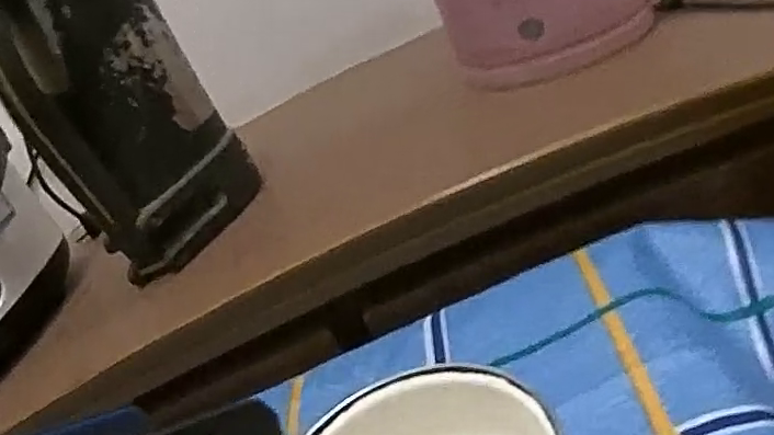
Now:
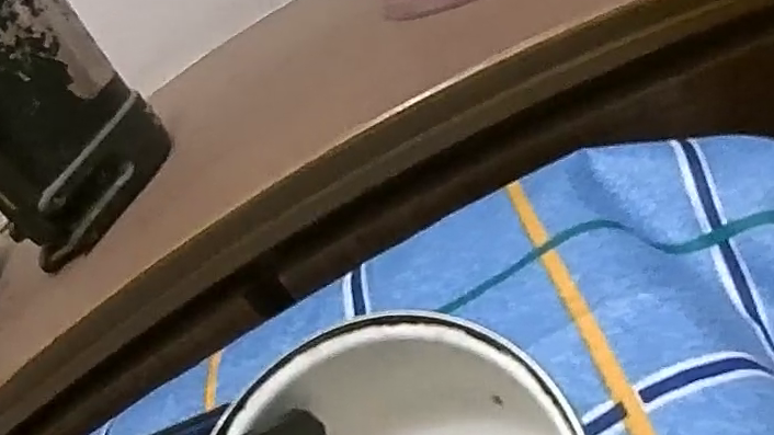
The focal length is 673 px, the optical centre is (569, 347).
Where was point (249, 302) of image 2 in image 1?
[332, 335]
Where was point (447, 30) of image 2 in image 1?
[527, 106]
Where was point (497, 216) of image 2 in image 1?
[565, 278]
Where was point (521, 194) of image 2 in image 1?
[587, 260]
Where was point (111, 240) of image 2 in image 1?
[201, 263]
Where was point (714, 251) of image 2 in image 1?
[751, 321]
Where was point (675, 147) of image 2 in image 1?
[723, 227]
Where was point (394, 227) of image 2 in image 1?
[469, 280]
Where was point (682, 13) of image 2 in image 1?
[736, 108]
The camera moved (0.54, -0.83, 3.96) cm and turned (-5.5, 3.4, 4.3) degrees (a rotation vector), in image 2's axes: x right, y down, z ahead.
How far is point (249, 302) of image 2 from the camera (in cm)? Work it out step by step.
In image 1: (332, 335)
Lens distortion: too large to triangulate
Depth by eye ≈ 31.0 cm
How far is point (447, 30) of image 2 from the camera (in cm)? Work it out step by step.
In image 1: (527, 106)
Lens distortion: too large to triangulate
Depth by eye ≈ 31.7 cm
